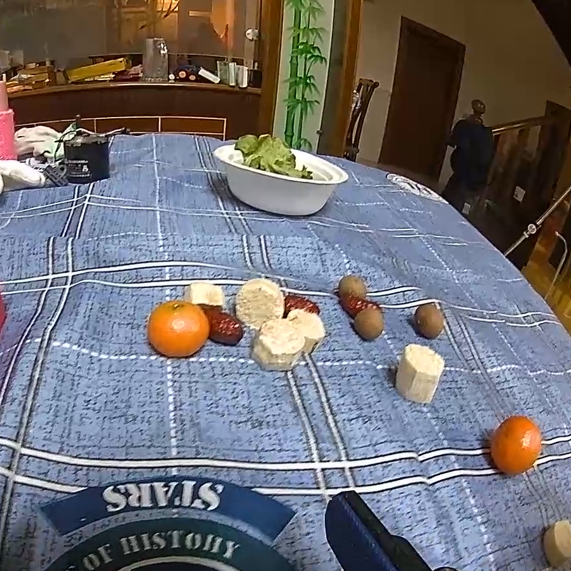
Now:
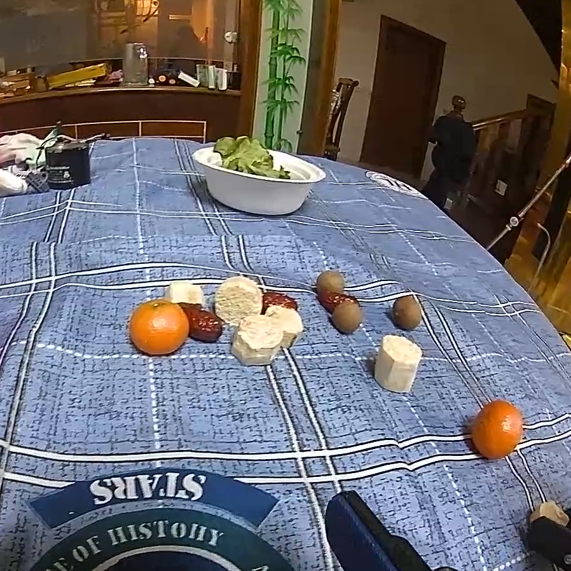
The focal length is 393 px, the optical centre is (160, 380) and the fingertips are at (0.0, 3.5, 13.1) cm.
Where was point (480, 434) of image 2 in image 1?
[499, 449]
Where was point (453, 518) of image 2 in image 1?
[469, 535]
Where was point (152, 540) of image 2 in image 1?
[166, 551]
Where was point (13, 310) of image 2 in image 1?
[28, 306]
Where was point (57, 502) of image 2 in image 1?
[69, 508]
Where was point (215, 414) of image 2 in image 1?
[234, 420]
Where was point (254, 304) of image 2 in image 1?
[275, 308]
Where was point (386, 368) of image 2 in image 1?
[407, 378]
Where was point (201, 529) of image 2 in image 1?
[217, 540]
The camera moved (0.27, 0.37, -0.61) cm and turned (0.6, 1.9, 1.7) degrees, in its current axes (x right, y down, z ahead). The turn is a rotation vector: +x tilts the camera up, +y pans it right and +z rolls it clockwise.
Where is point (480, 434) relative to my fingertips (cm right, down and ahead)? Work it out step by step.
Same point in image 1: (499, 449)
Lens distortion: too large to triangulate
Estimated depth ~ 17.1 cm
Right of the camera ~ 18.7 cm
Down from the camera ~ 3.1 cm
Offset = (right, down, depth) - fingertips = (18.7, 3.1, 17.1) - (0.0, 3.5, 13.1) = (18.7, -0.4, 4.0) cm
Between the fingers? no
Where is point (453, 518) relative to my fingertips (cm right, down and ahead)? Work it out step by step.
Same point in image 1: (469, 535)
Lens distortion: too large to triangulate
Estimated depth ~ 14.8 cm
Right of the camera ~ 14.8 cm
Down from the camera ~ 7.0 cm
Offset = (right, down, depth) - fingertips = (14.8, 7.0, 14.8) - (0.0, 3.5, 13.1) = (14.8, 3.5, 1.7) cm
Between the fingers? no
